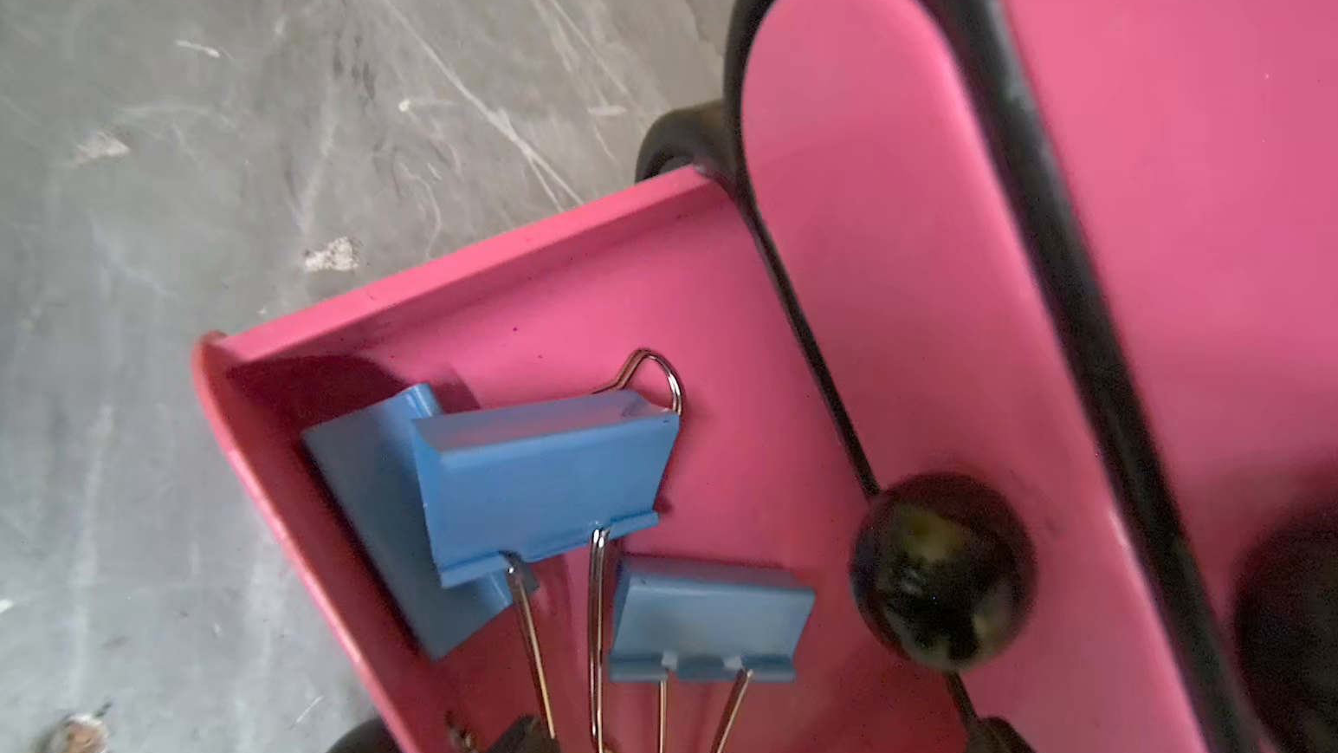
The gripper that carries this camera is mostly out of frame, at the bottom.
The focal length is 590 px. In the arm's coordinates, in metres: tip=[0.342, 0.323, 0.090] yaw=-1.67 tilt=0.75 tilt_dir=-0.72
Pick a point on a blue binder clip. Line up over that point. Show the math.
Blue binder clip: at (702, 619)
Where the gripper would land: (636, 654)
Error right in the picture ≈ 0.015 m
Error up in the picture ≈ 0.009 m
Picture right, in the arm's axes = (cos(yaw), sin(yaw)) = (cos(-1.67), sin(-1.67)) = (-0.099, -0.995)
Picture up, in the arm's axes = (-sin(yaw), cos(yaw)) = (0.995, -0.099)
Move = error right × picture right + error up × picture up = 0.015 × (-0.099, -0.995) + 0.009 × (0.995, -0.099) = (0.007, -0.016) m
Goal = tip + move = (0.342, 0.323) + (0.007, -0.016) = (0.349, 0.307) m
Length of the move = √(0.007² + (-0.016)²) = 0.017 m
Lined up to begin with (within 0.02 m)? 0.017 < 0.02, so yes
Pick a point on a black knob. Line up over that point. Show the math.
Black knob: at (945, 555)
Where the gripper would land: (636, 654)
Error right in the picture ≈ 0.022 m
Error up in the picture ≈ 0.030 m
Picture right, in the arm's axes = (cos(yaw), sin(yaw)) = (cos(-1.67), sin(-1.67)) = (-0.099, -0.995)
Picture up, in the arm's axes = (-sin(yaw), cos(yaw)) = (0.995, -0.099)
Move = error right × picture right + error up × picture up = 0.022 × (-0.099, -0.995) + 0.030 × (0.995, -0.099) = (0.028, -0.025) m
Goal = tip + move = (0.342, 0.323) + (0.028, -0.025) = (0.370, 0.298) m
Length of the move = √(0.028² + (-0.025)²) = 0.038 m
Lined up to begin with (within 0.02 m)? 0.038 ≥ 0.02, so no
